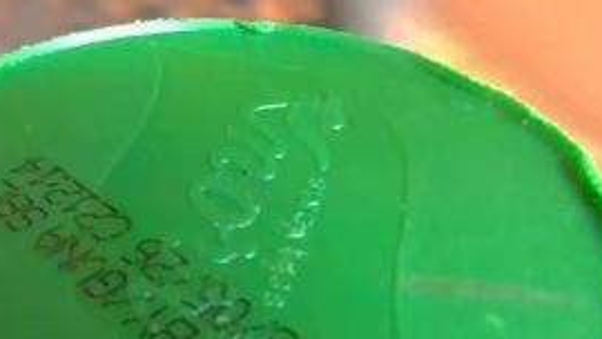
I need to know which is nearer the camera, point column 74, row 3 or point column 406, row 170. Answer: point column 406, row 170
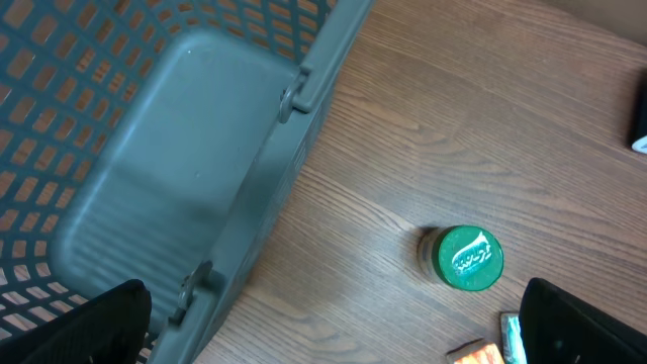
I need to know which is nearer the camera, point column 490, row 335 or point column 21, row 104. Answer: point column 21, row 104
